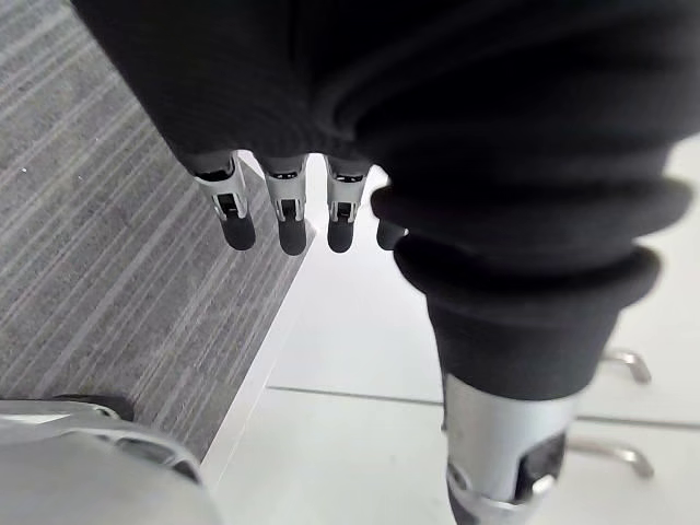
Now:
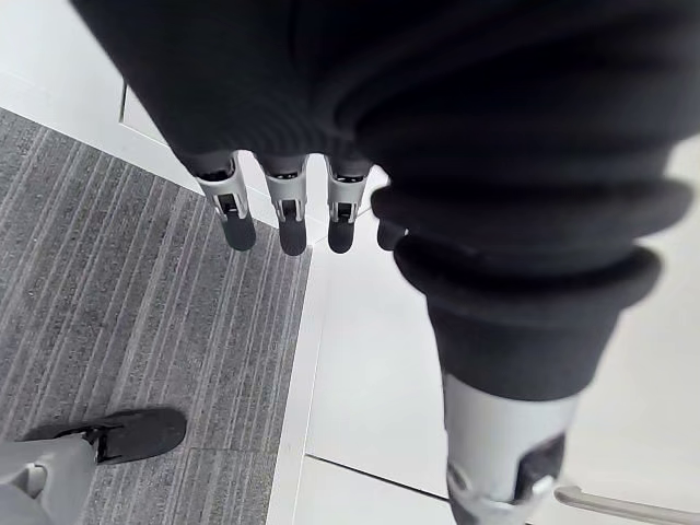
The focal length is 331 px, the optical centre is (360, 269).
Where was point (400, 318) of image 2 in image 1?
[381, 275]
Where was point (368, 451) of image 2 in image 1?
[327, 375]
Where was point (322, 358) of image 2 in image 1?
[303, 310]
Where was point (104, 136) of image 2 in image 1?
hidden
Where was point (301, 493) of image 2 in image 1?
[254, 418]
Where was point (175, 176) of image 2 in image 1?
hidden
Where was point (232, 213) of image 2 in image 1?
on the gripper
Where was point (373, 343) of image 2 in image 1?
[353, 295]
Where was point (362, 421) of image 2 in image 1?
[328, 354]
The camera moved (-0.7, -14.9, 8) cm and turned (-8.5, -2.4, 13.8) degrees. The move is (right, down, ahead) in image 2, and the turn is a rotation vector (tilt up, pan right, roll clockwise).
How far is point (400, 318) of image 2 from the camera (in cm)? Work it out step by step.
In image 1: (381, 275)
Lens distortion: small
Corrected for the turn = (381, 275) rotated by (8.5, 2.4, -13.8) degrees = (390, 219)
Disparity in y = 219 - 318 = -99 px
Pixels from centre = 219 - 269 = -50 px
Depth = (focal length * move down - pixels from centre * move ahead) / disparity = (331 * (-14.9) - (-50) * 8) / (-99) = (-4931.9 - (-400)) / (-99) = -4531.9 / (-99) = 45.8 cm
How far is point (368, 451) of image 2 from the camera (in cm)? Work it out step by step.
In image 1: (327, 375)
Lens distortion: small
Corrected for the turn = (327, 375) rotated by (8.5, 2.4, -13.8) degrees = (361, 326)
Disparity in y = 326 - 451 = -125 px
Pixels from centre = 326 - 269 = 57 px
Depth = (focal length * move down - pixels from centre * move ahead) / disparity = (331 * (-14.9) - 57 * 8) / (-125) = (-4931.9 - 456) / (-125) = -5387.9 / (-125) = 43.1 cm
